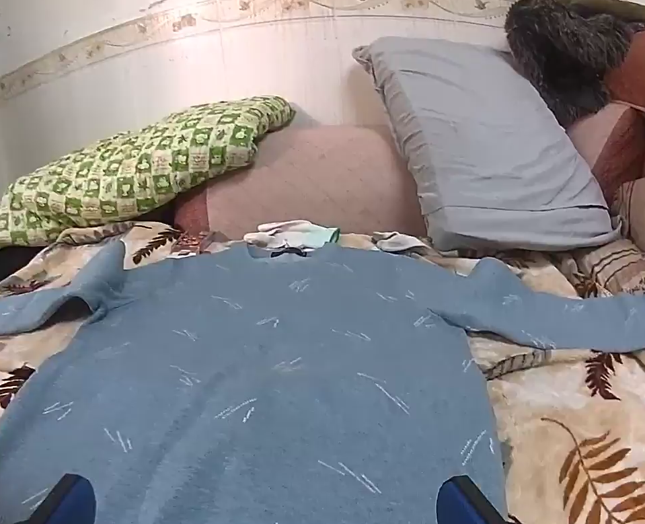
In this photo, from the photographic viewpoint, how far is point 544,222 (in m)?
0.621

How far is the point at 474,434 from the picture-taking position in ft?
1.035

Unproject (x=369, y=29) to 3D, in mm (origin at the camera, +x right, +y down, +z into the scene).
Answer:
(137, -599, 939)

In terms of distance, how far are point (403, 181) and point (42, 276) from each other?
724mm

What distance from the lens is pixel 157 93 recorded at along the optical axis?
1.044 meters

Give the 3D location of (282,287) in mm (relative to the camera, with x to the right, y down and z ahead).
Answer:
(-58, 37, 593)

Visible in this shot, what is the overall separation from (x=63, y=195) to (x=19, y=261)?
0.168 metres

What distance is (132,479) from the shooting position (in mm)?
264

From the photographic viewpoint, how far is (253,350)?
447 mm

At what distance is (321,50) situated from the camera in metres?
0.972

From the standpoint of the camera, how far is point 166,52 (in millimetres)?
996

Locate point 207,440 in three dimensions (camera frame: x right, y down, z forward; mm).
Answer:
(-93, 145, 306)

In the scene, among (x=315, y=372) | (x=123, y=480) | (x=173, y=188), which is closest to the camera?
(x=123, y=480)

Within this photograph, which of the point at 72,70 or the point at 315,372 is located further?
the point at 72,70

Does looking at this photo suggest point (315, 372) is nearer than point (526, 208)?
Yes

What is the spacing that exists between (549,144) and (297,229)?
526 millimetres

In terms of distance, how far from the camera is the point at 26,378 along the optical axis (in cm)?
38.8

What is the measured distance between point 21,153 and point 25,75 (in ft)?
0.928

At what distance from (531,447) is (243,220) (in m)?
0.663

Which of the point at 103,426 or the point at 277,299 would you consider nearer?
the point at 103,426

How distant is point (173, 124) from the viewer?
806mm

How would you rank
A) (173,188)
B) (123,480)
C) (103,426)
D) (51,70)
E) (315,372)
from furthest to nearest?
(51,70) > (173,188) > (315,372) > (103,426) > (123,480)

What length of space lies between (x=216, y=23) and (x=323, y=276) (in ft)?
2.618
